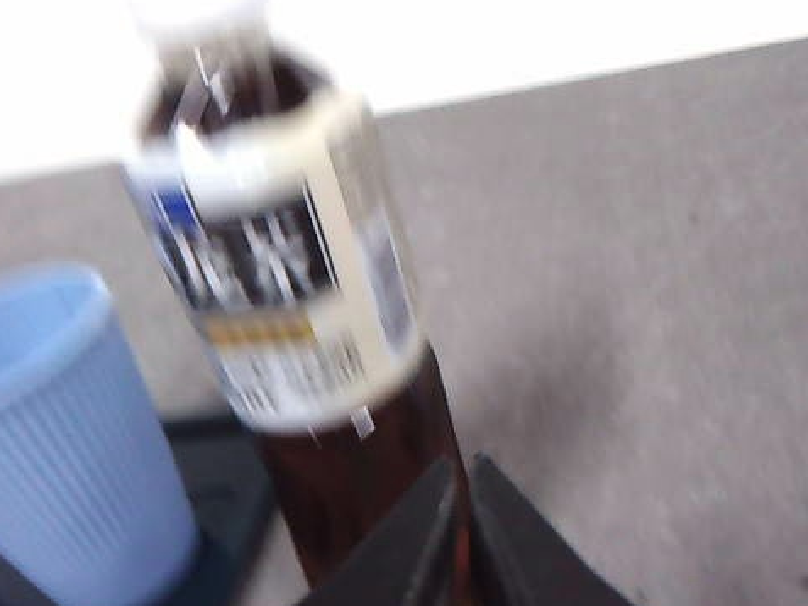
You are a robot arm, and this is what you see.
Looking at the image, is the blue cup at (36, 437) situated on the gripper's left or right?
left

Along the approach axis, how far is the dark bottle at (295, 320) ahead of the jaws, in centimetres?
around 6.8cm

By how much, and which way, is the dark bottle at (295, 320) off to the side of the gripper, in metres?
left by 0.040m

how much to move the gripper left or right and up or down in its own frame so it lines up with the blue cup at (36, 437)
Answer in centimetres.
left by 12.9cm, down by 5.2cm

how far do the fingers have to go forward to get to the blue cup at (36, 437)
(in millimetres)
around 99mm

